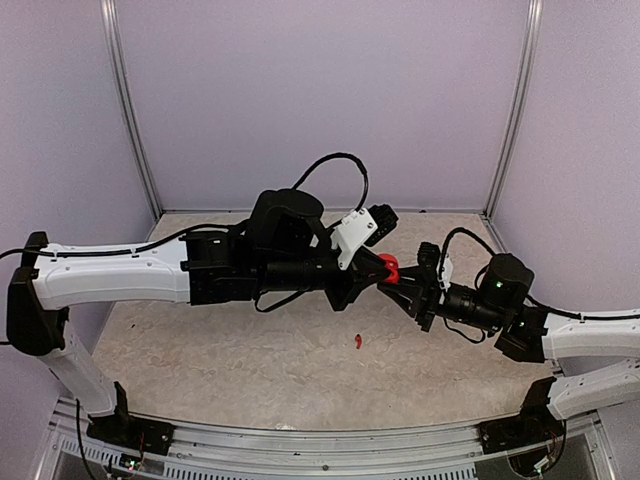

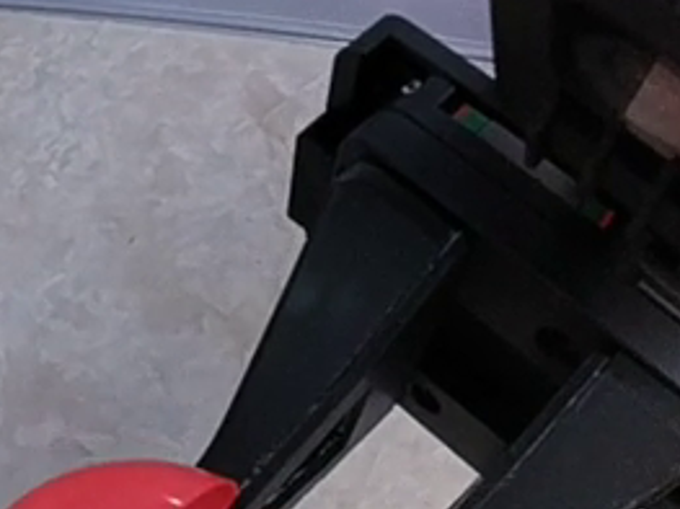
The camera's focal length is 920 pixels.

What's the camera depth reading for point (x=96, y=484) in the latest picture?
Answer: 101 millimeters
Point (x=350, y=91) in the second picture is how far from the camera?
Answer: 149 millimeters
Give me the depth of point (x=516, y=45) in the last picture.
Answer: 85 millimeters
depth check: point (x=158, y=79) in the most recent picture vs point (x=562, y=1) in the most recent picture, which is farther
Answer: point (x=158, y=79) in the most recent picture
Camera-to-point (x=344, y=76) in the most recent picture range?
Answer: 148 millimeters
